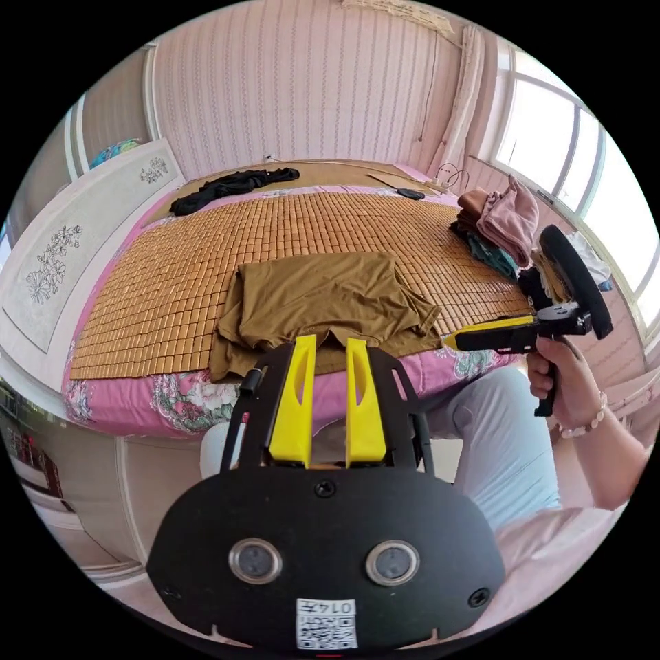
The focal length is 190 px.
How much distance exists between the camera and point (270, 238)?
605mm

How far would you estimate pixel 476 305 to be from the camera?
0.499m

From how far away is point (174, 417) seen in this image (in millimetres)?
316

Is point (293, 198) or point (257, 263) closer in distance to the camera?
point (257, 263)

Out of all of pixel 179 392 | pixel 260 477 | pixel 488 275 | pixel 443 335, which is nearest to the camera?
pixel 260 477

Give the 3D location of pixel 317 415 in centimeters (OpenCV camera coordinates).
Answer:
(-2.8, 15.4, 35.8)

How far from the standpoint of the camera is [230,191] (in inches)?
33.09

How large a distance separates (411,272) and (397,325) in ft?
0.741

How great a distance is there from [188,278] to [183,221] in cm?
57.9

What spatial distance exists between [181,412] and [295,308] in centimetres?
34.6

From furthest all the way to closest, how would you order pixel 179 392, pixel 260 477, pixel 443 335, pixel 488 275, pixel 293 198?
pixel 293 198
pixel 488 275
pixel 443 335
pixel 179 392
pixel 260 477

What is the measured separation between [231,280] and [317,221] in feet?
1.365

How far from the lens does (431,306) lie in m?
0.460

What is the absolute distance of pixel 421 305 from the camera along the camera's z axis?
459mm

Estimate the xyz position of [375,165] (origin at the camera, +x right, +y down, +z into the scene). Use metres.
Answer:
(0.398, -1.601, 1.365)

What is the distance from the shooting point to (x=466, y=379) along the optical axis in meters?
0.434

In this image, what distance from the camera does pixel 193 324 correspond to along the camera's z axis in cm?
41.1

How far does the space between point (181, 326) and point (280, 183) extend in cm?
107.6

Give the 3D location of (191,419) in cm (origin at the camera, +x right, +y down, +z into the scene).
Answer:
(-29.8, 17.6, 32.2)

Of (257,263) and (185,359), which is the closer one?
(185,359)

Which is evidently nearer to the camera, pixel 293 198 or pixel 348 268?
pixel 348 268

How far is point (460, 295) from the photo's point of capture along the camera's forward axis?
511mm

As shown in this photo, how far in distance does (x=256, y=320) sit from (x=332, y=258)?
27.6 centimetres
